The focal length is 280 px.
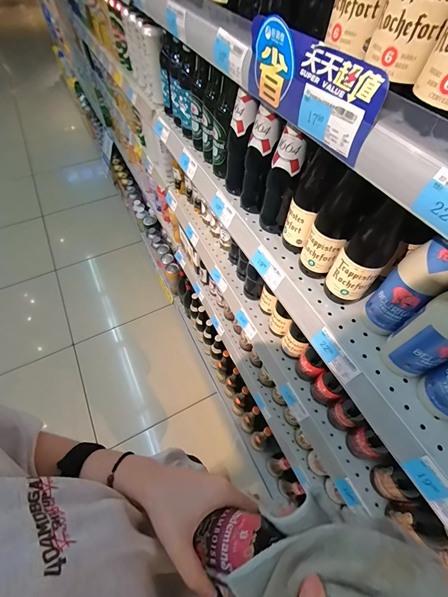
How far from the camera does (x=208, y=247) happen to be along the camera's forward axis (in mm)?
863

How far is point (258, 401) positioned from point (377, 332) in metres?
0.61

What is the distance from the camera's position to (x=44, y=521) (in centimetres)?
20.2

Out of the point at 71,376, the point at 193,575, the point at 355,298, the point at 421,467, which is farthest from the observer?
the point at 71,376

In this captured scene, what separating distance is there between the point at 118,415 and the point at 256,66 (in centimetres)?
178.2

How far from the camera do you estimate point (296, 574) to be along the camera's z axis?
0.20 m

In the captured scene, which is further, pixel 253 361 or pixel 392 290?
pixel 253 361

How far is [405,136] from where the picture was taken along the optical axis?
0.23 metres

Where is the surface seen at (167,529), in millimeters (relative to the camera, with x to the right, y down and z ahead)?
(-54, 219, 263)

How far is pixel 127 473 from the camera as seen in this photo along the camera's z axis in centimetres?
30.0

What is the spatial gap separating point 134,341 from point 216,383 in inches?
26.14

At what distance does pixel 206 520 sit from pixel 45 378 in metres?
1.65

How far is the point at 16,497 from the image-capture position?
0.656 feet

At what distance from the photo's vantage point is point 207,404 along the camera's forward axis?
1.41m

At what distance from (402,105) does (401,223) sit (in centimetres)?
12.0

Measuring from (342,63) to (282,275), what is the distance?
0.949 feet

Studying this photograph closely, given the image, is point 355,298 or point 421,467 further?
point 355,298

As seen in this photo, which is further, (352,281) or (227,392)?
(227,392)

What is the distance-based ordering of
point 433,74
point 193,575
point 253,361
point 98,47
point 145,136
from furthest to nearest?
point 98,47
point 145,136
point 253,361
point 193,575
point 433,74

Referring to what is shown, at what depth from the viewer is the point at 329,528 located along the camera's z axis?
211mm

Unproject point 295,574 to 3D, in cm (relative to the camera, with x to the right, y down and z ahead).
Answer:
(5.0, 19.5, 19.5)

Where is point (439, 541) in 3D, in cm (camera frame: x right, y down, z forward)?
(30.5, 34.5, 39.2)

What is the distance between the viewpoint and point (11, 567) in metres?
0.17
